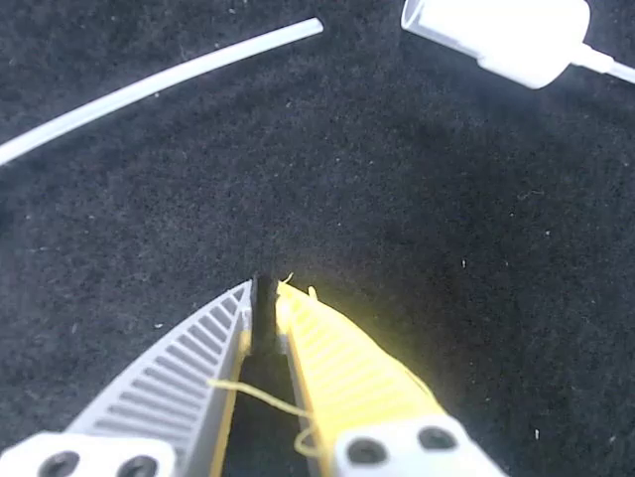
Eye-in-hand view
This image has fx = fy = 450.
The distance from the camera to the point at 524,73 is 122 mm.
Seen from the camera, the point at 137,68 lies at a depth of 117 mm.
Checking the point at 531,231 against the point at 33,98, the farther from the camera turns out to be the point at 531,231.
